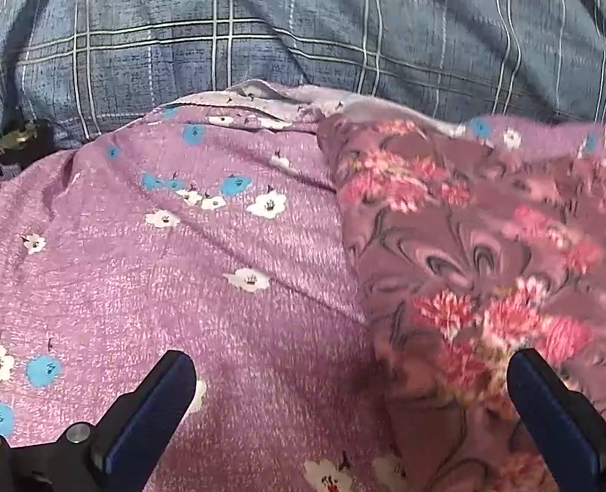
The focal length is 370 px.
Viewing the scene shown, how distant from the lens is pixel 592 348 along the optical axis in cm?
12.0

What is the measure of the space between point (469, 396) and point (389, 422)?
1.47 inches

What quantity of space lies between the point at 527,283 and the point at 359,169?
0.353ft

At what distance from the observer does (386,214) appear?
17.0 centimetres

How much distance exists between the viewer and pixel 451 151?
217mm

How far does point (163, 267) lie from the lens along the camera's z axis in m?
0.194

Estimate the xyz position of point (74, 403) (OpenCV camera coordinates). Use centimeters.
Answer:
(-10.9, 7.2, 13.7)

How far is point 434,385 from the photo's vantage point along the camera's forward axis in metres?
0.119

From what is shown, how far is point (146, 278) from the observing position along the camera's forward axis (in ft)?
0.616

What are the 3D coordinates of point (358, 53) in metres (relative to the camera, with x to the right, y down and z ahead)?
(0.046, -0.175, 0.301)

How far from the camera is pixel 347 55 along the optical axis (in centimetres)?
30.2

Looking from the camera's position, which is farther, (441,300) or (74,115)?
(74,115)

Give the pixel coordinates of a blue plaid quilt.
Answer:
(309,32)

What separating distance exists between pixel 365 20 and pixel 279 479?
343 millimetres

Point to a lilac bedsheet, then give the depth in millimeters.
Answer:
(129, 285), 185 millimeters

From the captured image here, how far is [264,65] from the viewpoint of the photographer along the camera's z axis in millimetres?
303

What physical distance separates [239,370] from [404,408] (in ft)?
0.233

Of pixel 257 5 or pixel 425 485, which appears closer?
pixel 425 485

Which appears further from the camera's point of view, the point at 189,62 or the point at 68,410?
the point at 189,62
